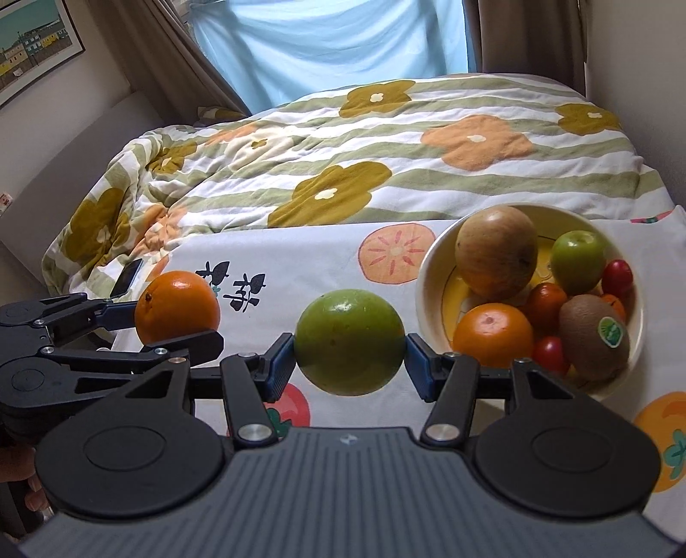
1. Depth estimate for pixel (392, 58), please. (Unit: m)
1.276 m or so.
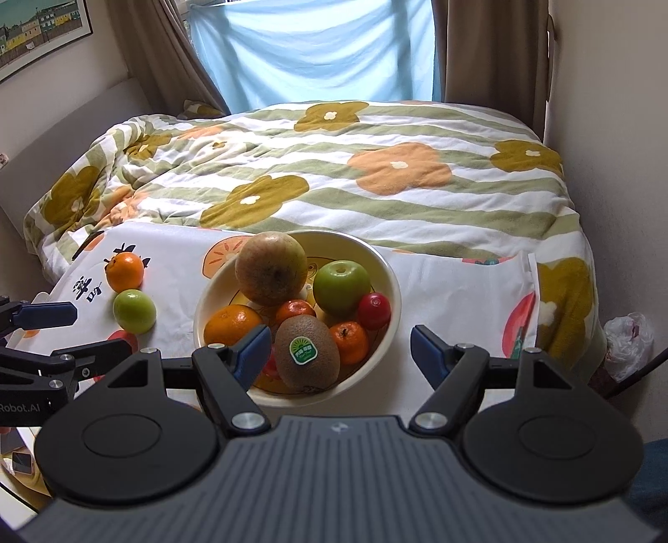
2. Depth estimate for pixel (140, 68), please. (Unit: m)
1.339 m or so.
